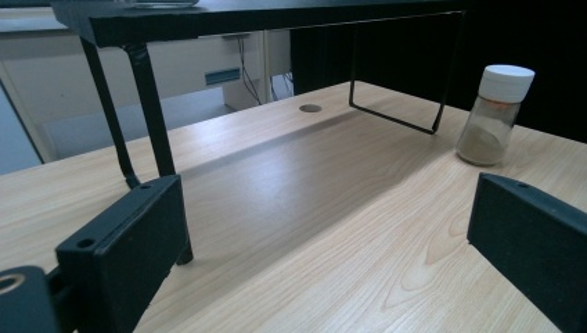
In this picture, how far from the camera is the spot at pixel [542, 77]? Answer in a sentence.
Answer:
Seen from the camera, the spot at pixel [542, 77] lies at a depth of 95.7cm.
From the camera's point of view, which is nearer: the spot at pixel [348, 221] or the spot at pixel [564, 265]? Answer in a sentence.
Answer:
Comparing the spot at pixel [348, 221] with the spot at pixel [564, 265], the nearer to the camera is the spot at pixel [564, 265].
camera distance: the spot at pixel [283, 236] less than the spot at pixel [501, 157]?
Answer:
Yes
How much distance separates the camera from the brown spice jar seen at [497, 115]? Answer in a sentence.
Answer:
The depth of the brown spice jar seen at [497, 115] is 51.7cm.
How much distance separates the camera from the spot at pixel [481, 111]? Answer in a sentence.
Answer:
The z-distance from the camera to the spot at pixel [481, 111] is 53.1cm.
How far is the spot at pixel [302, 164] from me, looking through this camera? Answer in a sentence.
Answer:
Along the camera's viewing axis, the spot at pixel [302, 164] is 58.3cm out.
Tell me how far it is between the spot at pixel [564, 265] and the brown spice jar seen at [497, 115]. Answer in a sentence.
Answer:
Going straight from the spot at pixel [564, 265] to the brown spice jar seen at [497, 115] covers 54.7cm.
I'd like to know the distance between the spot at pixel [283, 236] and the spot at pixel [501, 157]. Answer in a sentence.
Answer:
Going straight from the spot at pixel [283, 236] to the spot at pixel [501, 157] covers 44.2cm.
